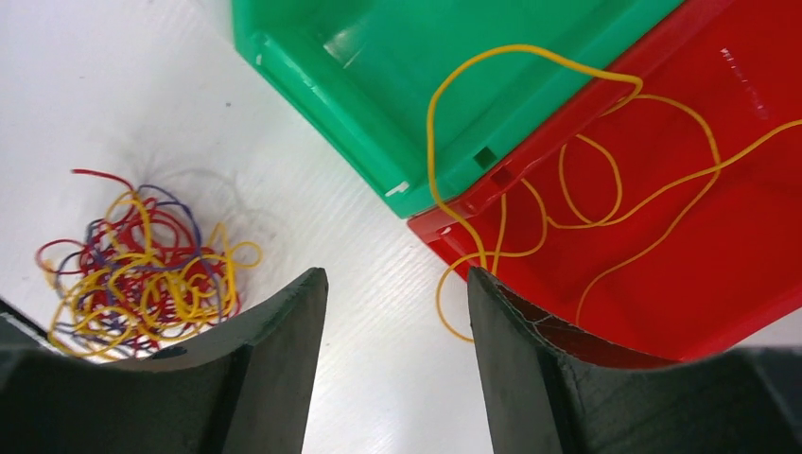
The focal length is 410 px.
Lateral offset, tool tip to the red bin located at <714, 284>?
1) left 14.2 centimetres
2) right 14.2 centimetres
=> 2
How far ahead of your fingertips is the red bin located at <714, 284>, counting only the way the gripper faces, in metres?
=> 0.013 metres
